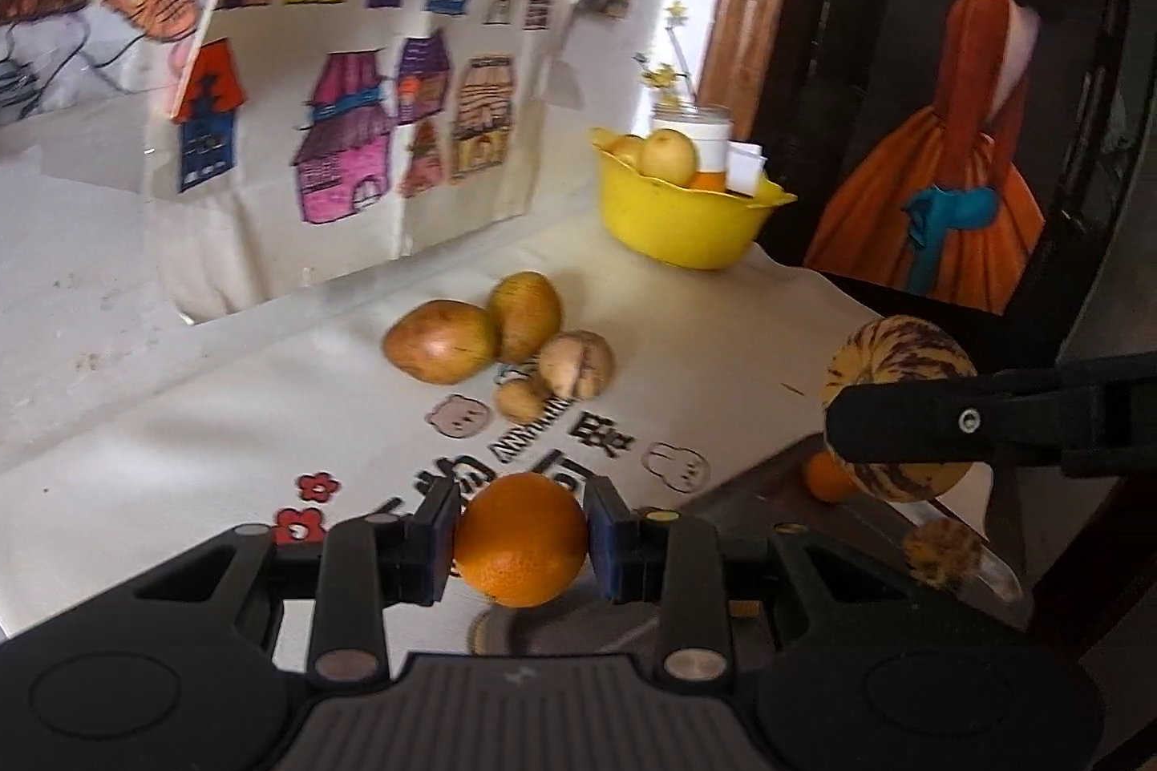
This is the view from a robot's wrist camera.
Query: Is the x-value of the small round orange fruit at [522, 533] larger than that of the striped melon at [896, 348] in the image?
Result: No.
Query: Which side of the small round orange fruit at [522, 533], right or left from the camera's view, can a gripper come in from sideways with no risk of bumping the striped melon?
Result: Left.
